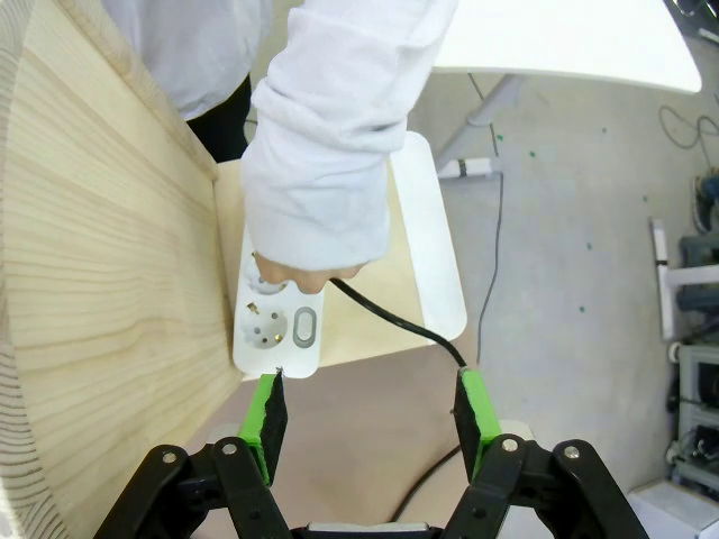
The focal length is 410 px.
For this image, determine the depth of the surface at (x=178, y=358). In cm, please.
19.9 centimetres
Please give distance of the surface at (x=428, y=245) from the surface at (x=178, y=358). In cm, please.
23.8 centimetres
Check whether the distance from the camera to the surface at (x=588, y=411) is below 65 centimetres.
no
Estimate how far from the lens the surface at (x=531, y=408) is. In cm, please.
135.5 centimetres
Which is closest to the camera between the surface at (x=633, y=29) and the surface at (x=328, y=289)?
the surface at (x=328, y=289)
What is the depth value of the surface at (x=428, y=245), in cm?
36.3 centimetres
